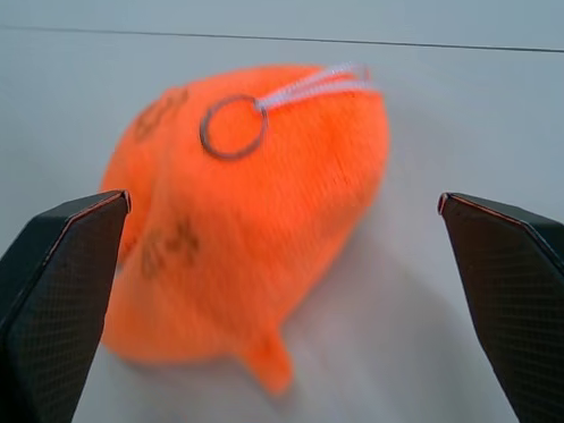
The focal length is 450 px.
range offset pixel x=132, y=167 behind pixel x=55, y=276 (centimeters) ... 8
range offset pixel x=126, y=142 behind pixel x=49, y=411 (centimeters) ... 9
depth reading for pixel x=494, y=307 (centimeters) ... 8
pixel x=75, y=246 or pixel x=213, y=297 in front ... pixel x=75, y=246
